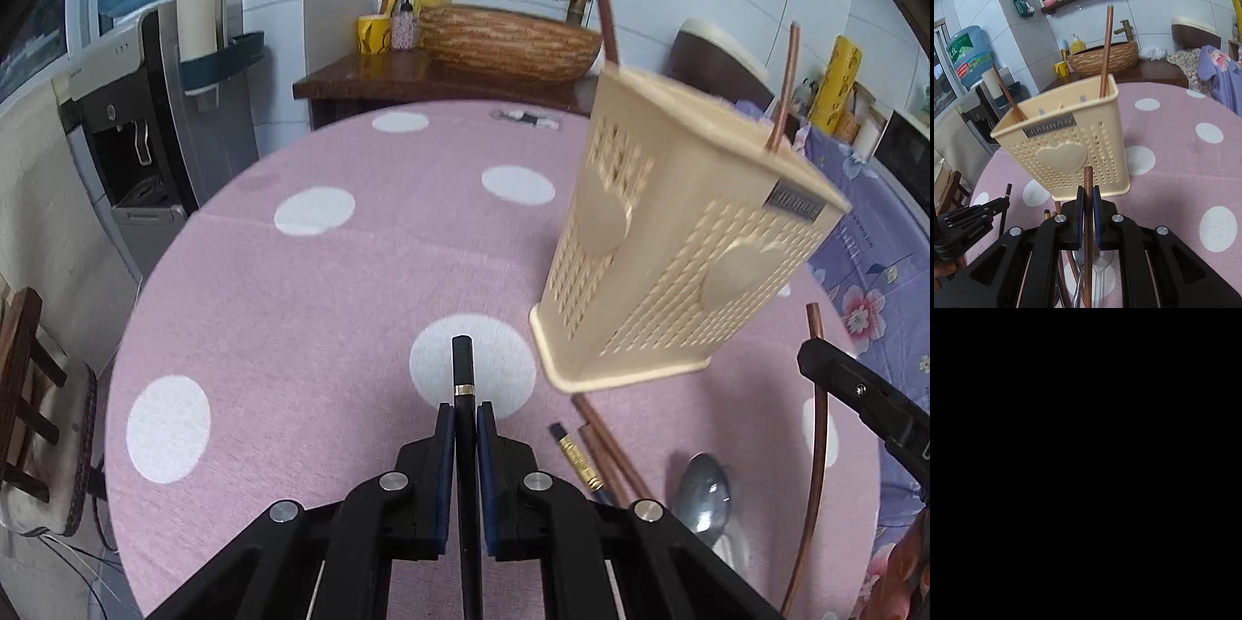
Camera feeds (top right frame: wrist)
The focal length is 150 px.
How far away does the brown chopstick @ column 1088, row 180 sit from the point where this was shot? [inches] 4.7 inches
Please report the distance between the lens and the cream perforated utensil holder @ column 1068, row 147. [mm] 142 millimetres
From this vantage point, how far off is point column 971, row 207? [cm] 15.8 centimetres
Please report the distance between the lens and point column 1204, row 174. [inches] 7.0 inches
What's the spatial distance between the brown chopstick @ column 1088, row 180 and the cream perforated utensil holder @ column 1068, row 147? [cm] 4.1 centimetres
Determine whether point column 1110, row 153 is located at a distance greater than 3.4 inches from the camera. yes
